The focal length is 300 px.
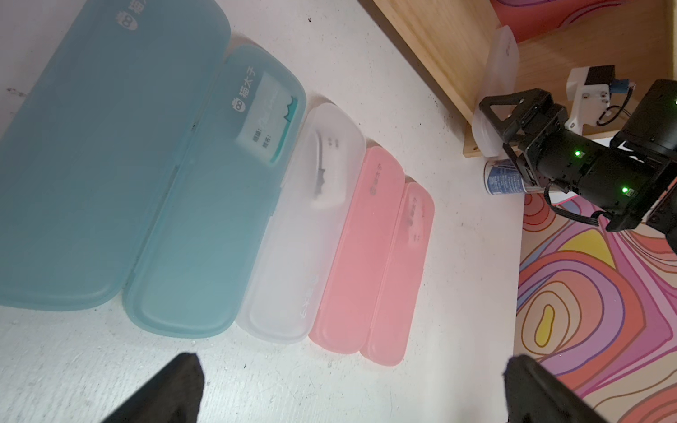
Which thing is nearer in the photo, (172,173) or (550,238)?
(172,173)

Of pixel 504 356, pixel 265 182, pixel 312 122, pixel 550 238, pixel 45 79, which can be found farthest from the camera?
pixel 550 238

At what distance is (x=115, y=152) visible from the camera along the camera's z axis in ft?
0.628

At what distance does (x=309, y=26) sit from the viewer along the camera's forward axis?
12.14 inches

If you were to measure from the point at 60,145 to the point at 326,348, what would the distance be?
0.824 feet

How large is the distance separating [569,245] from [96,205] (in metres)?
0.881

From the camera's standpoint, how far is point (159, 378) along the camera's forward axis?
0.086 m

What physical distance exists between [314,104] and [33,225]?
22.5cm

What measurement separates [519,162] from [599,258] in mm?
494

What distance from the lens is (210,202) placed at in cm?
23.0

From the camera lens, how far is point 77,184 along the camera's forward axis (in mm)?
181

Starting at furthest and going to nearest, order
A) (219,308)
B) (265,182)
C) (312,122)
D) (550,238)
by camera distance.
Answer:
(550,238) > (312,122) > (265,182) > (219,308)

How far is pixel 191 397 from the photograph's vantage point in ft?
0.305

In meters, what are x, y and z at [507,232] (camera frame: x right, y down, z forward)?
(0.388, 0.044, 0.664)

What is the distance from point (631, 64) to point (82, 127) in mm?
590

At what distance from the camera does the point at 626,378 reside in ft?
1.866

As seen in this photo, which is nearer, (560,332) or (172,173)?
(172,173)

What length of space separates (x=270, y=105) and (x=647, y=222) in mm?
366

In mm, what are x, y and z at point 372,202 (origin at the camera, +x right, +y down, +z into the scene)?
(41, -11, 350)

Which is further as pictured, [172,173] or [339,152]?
[339,152]

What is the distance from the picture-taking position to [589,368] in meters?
0.616

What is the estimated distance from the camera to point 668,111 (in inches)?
9.87

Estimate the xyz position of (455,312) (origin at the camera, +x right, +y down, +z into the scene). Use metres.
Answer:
(0.197, 0.157, 0.498)
